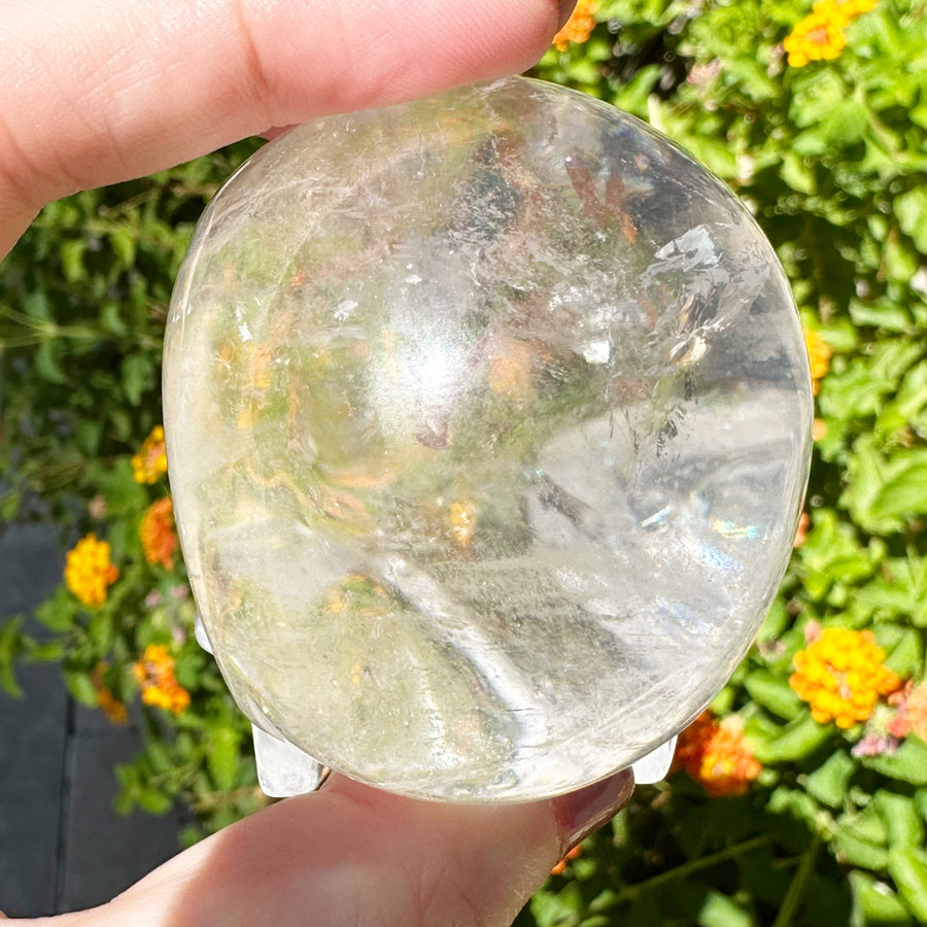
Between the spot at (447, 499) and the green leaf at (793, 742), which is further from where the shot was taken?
green leaf at (793, 742)
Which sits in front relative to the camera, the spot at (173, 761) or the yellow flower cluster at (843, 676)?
yellow flower cluster at (843, 676)
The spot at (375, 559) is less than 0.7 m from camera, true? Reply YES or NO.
YES
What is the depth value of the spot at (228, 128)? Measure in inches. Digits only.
13.9
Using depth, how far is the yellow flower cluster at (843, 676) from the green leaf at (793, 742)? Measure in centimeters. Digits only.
2.7
